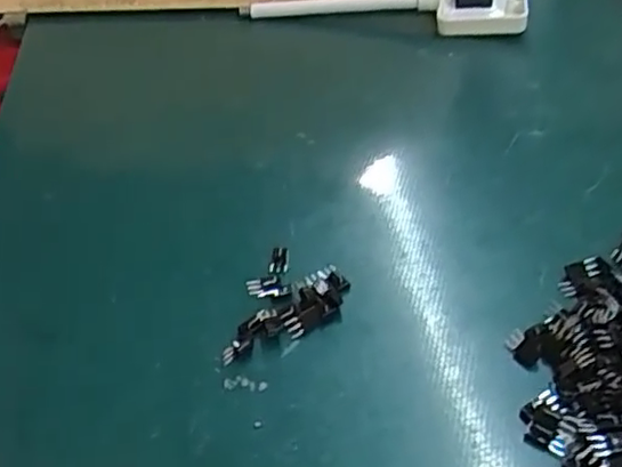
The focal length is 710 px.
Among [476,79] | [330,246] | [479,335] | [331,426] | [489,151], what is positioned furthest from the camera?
[476,79]

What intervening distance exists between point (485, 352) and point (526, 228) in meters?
0.064

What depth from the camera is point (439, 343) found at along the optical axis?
23.1cm

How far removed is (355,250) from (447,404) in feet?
0.234

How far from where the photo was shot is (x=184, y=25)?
0.421 meters

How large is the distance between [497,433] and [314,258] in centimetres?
9.1

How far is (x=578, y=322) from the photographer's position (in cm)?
22.7

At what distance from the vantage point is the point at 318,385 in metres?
0.219

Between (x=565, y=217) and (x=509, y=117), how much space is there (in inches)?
2.81

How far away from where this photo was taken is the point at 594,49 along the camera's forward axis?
375 millimetres

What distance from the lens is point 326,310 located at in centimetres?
23.9

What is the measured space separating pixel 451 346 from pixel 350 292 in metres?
0.040

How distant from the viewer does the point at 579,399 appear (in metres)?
0.207

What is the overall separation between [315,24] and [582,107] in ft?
0.533

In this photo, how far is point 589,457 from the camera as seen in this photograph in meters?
0.192

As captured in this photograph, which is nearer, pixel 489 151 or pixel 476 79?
pixel 489 151

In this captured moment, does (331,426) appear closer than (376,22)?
Yes

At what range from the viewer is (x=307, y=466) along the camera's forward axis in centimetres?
19.9

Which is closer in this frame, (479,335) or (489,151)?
(479,335)

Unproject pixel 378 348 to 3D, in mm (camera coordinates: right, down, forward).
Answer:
(22, 37, 229)

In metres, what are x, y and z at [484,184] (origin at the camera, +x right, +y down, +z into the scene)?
(0.071, -0.020, 0.292)

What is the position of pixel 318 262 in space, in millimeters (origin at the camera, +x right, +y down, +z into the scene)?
(3, 10, 260)

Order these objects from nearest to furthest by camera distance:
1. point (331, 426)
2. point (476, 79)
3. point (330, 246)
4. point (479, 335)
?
point (331, 426)
point (479, 335)
point (330, 246)
point (476, 79)
